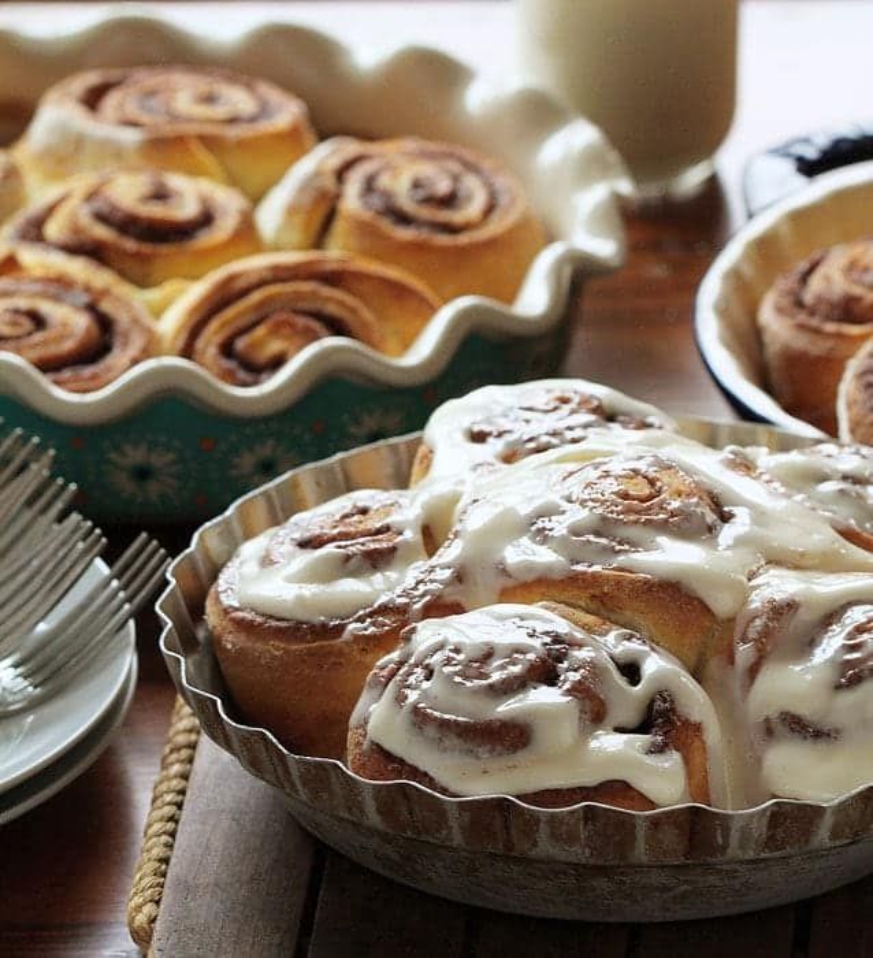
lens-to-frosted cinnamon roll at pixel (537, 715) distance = 64.0 cm
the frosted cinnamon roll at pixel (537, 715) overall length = 9.2 cm
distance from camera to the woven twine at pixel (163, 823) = 74.5 cm
